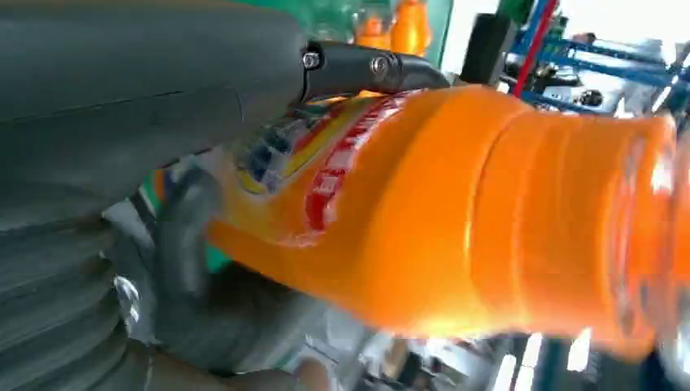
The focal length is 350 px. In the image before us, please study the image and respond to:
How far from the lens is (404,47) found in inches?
21.52
